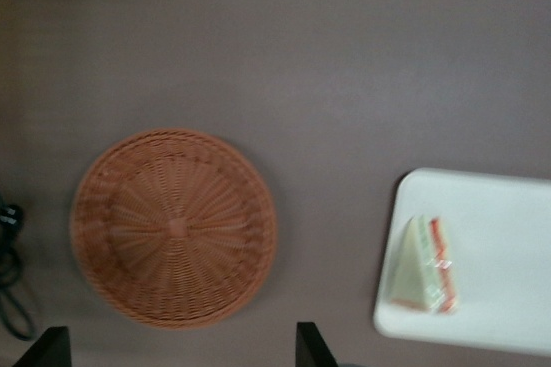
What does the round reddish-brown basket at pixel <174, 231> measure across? 29.2 cm
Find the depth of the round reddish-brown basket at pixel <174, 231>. 59.4 cm
